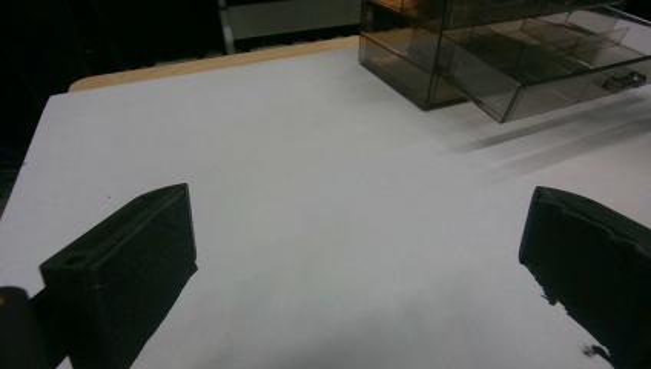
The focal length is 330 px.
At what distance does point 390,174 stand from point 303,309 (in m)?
0.12

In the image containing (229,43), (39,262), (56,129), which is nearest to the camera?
(39,262)

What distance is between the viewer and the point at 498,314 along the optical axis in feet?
0.53

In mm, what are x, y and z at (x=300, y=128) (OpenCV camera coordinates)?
(-22, -49, 288)

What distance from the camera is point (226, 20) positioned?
1.50 meters

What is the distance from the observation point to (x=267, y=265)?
183mm

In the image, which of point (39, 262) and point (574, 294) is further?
point (39, 262)

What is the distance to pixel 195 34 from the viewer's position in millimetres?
1458

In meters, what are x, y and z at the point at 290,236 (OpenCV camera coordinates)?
(-0.021, 0.030, 0.198)

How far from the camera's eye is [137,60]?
1310 mm

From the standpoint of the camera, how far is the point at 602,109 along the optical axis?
12.18 inches

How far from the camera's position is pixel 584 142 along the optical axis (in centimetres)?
27.0

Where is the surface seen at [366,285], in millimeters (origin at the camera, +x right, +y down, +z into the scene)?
(21, 52, 173)

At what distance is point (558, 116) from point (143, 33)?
1462 millimetres

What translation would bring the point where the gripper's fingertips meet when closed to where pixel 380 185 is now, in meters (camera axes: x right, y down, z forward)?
(0.028, -0.007, 0.118)

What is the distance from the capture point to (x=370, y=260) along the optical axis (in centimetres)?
18.5

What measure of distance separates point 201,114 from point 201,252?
0.536ft

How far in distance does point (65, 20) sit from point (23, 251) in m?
1.17

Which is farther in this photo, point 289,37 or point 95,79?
point 289,37

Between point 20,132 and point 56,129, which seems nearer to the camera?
point 56,129

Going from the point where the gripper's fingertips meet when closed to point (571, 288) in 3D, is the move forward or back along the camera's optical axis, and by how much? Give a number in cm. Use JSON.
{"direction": "back", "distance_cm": 4.0}

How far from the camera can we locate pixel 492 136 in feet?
0.91

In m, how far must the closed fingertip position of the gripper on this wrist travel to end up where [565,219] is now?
0.06

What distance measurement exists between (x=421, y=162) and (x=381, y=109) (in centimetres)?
8.3

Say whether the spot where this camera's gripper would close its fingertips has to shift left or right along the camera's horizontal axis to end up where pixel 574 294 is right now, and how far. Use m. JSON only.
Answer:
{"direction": "right", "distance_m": 0.046}

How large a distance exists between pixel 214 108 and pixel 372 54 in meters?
0.18

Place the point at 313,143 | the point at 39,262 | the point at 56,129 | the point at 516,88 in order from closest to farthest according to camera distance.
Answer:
1. the point at 39,262
2. the point at 516,88
3. the point at 313,143
4. the point at 56,129
